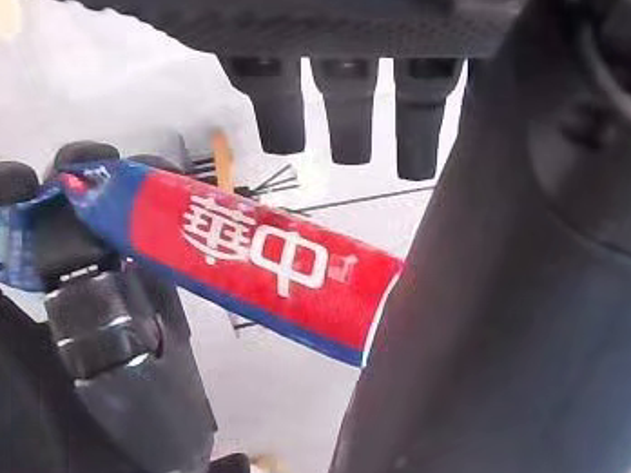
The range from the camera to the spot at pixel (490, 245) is two inches.
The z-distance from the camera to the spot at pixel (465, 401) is three inches.
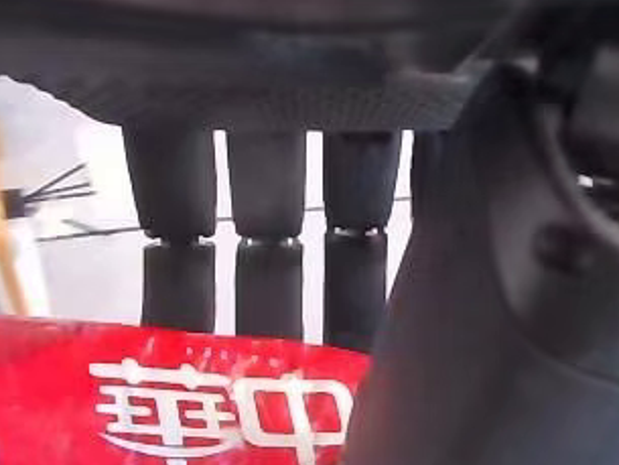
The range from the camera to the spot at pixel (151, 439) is four inches.
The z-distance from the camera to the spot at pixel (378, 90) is three inches.
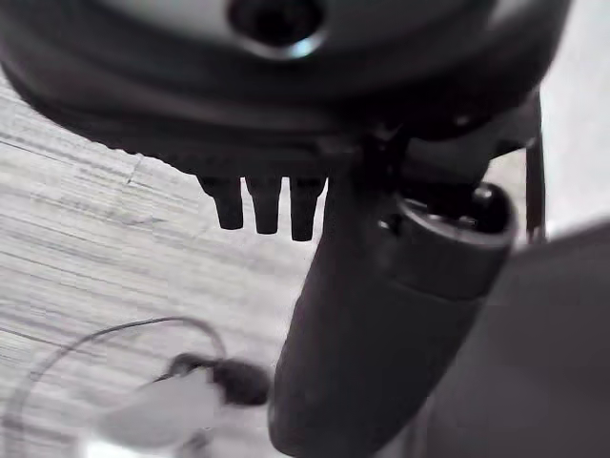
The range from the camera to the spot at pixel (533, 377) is nine inches.
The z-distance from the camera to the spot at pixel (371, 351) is three inches.
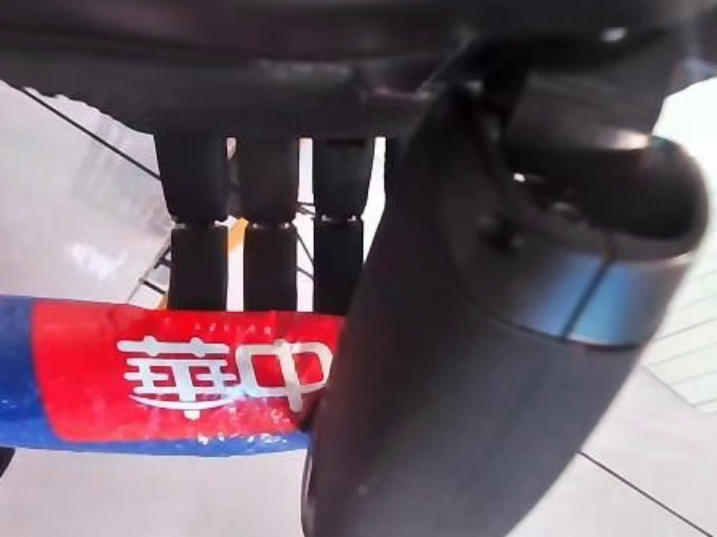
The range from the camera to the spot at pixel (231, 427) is four inches.
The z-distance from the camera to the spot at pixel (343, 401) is three inches.
